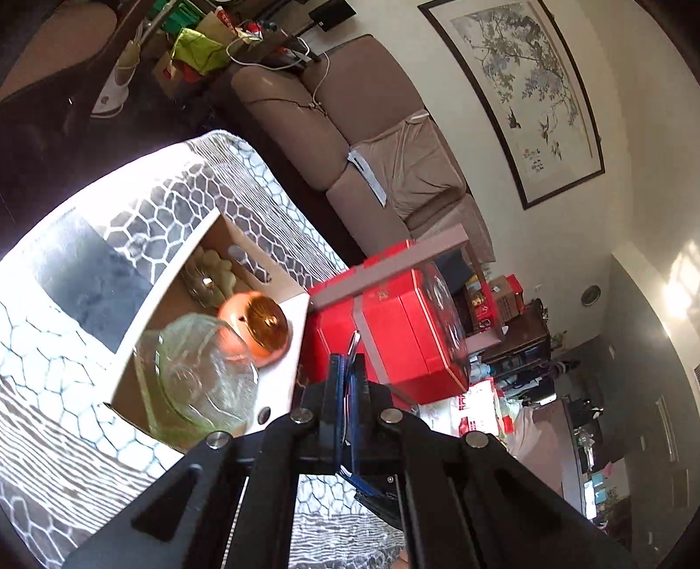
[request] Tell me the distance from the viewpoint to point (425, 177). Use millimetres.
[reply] Approx. 1442mm.
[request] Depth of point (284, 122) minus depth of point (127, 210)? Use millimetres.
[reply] Approx. 618mm.
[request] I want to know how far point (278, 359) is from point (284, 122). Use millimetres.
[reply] Approx. 888mm.
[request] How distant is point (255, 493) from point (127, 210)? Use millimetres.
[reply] Approx. 344mm.
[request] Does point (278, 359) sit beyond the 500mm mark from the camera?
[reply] No.
